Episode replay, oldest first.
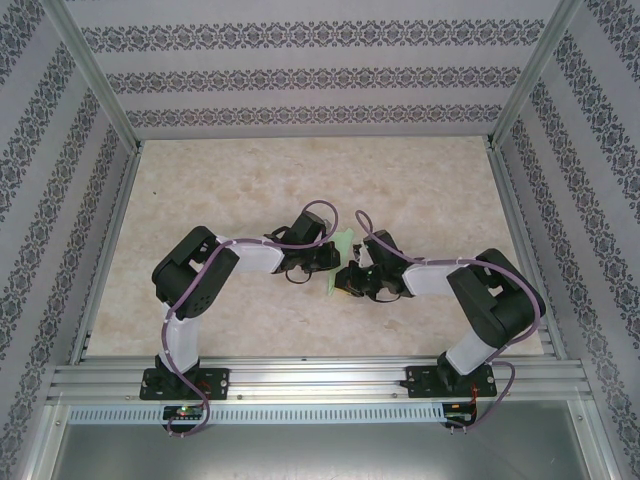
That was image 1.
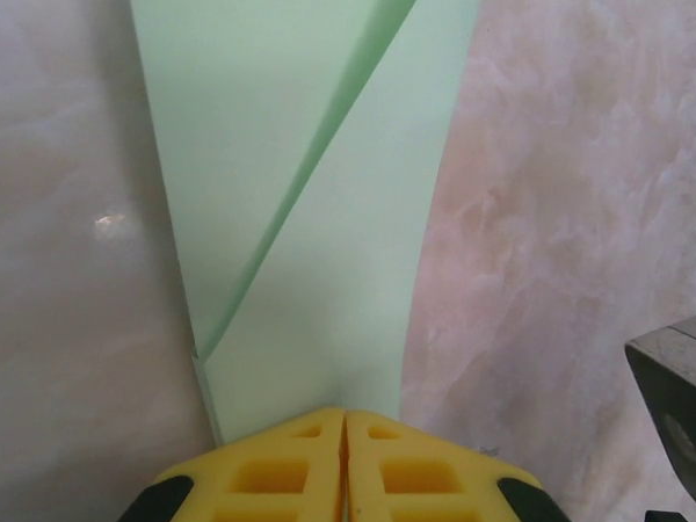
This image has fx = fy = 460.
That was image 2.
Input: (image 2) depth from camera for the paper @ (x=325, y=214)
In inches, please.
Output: 3.4 inches
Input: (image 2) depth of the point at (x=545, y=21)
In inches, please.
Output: 5.1 inches
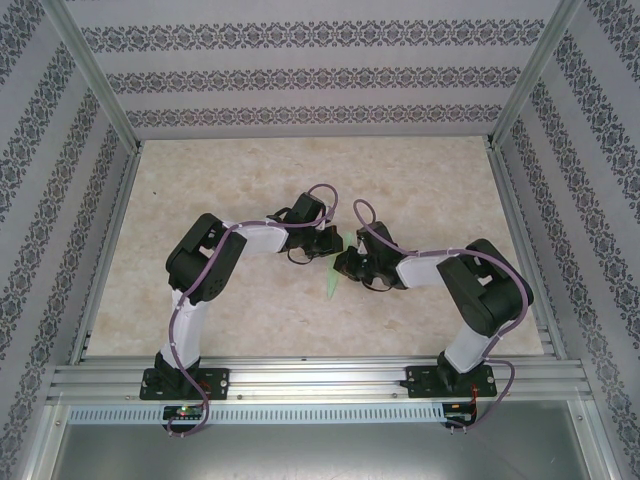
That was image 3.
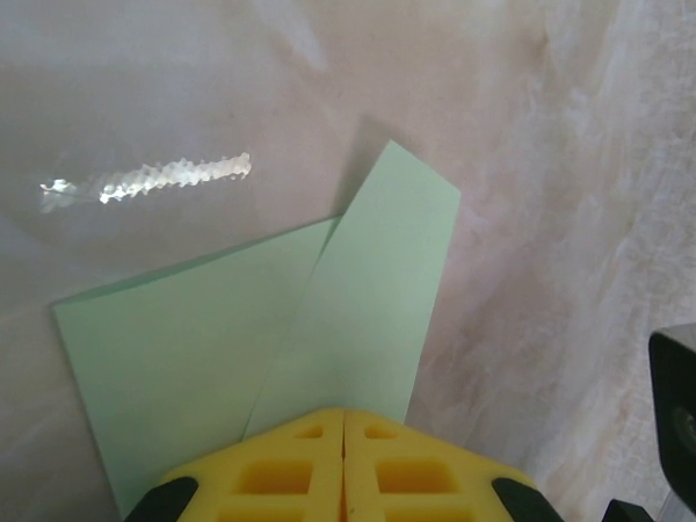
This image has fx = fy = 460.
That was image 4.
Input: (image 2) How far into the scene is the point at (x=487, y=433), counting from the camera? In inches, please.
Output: 5.1 inches
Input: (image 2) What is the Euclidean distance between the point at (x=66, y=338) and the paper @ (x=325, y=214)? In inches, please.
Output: 1.8 inches
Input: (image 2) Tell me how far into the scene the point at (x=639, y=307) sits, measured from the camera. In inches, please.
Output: 7.5 inches
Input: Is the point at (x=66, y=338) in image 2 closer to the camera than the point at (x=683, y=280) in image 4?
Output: yes
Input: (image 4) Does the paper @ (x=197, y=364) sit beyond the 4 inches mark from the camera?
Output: no
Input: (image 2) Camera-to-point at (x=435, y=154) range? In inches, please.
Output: 4.1 inches
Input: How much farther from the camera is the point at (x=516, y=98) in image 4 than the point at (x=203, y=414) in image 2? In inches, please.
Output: 1.8 inches
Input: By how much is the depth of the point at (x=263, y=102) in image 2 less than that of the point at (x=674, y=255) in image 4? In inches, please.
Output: 7.9 inches
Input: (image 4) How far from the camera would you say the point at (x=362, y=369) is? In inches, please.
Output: 3.8 inches
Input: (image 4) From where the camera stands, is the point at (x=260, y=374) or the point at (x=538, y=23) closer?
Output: the point at (x=260, y=374)
